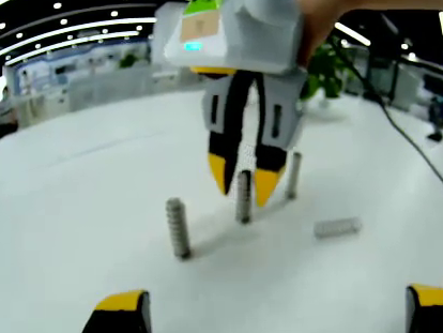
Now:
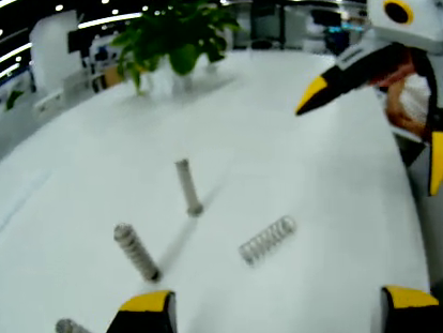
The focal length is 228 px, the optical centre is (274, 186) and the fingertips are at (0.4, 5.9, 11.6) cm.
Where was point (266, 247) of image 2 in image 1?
[335, 235]
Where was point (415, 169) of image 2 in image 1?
out of view
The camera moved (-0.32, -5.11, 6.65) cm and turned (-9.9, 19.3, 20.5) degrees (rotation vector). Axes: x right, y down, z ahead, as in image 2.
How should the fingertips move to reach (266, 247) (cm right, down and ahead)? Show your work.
Match in image 1: (335, 235)
Lens distortion: small
With the camera's turn undone = (335, 235) rotated by (9.9, -19.3, -20.5) degrees = (263, 185)
Disparity in y = 185 - 247 = -62 px
Pixels from centre = 185 - 186 = -1 px
Depth = (focal length * move down - pixels from centre * move ahead) / disparity = (228 * (-5.11) - (-1) * 6.65) / (-62) = (-1165.08 - (-6.65)) / (-62) = -1158.43 / (-62) = 18.7 cm
Right of the camera ≈ -0.7 cm
Down from the camera ≈ 5.2 cm
From the fingertips = (right, down, depth) - fingertips = (-0.7, 5.2, 18.7) - (0.4, 5.9, 11.6) = (-1.1, -0.7, 7.1) cm
Is that point where the fingertips would close? no
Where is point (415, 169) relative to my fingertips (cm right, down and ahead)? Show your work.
Match in image 1: out of view, so can't triangulate
Depth by eye ≈ 26.4 cm
Right of the camera ≈ 19.1 cm
Down from the camera ≈ -2.2 cm
From the fingertips = (right, down, depth) - fingertips = (19.1, -2.2, 26.4) - (0.4, 5.9, 11.6) = (18.7, -8.1, 14.8) cm
Is that point where the fingertips would close? no
